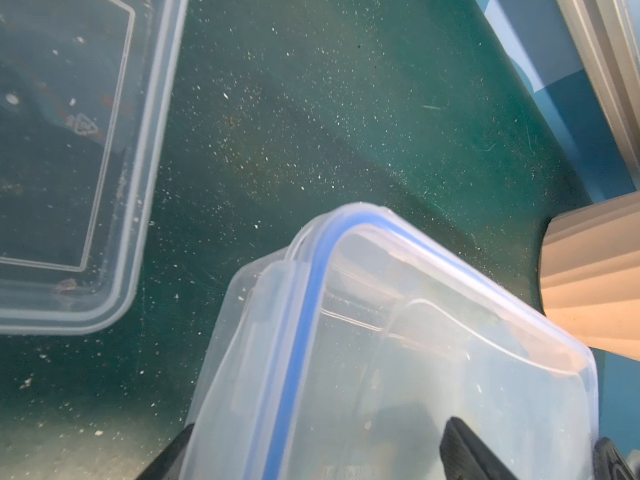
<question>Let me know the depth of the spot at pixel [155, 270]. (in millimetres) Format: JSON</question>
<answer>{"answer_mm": 125}</answer>
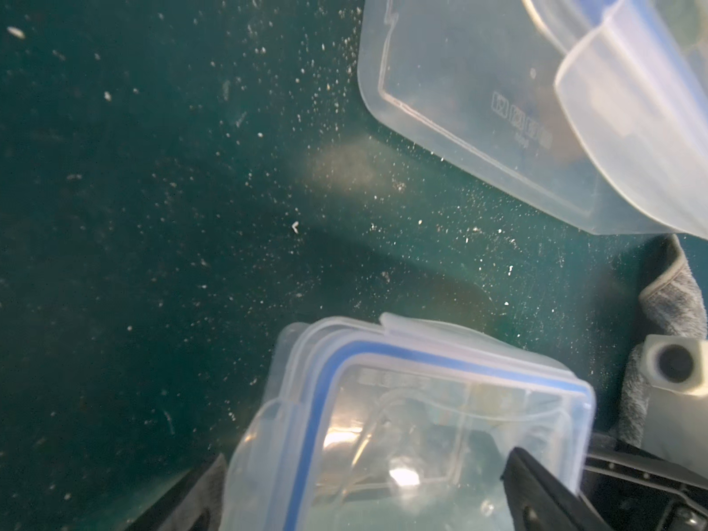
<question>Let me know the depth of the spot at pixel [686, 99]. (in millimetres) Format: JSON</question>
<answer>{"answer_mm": 81}</answer>
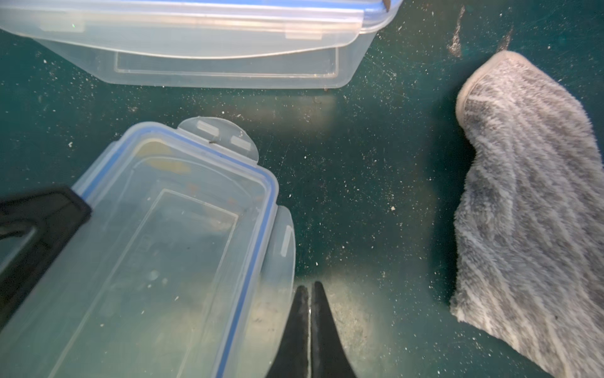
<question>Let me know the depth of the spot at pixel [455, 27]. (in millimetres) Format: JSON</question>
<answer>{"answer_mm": 214}</answer>
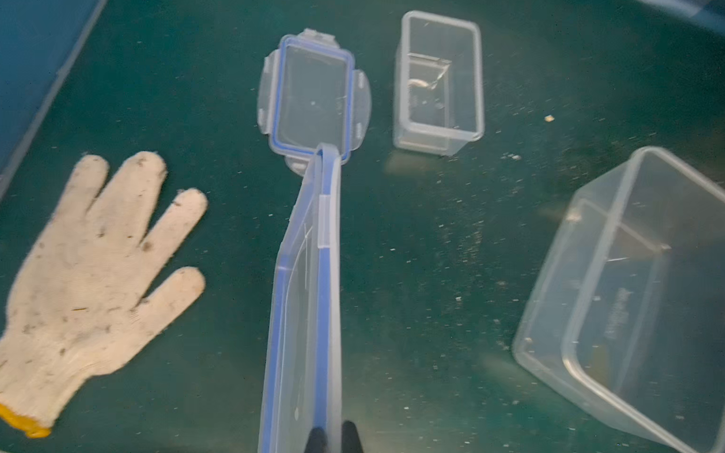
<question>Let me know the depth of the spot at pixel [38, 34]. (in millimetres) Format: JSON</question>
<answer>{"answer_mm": 286}</answer>
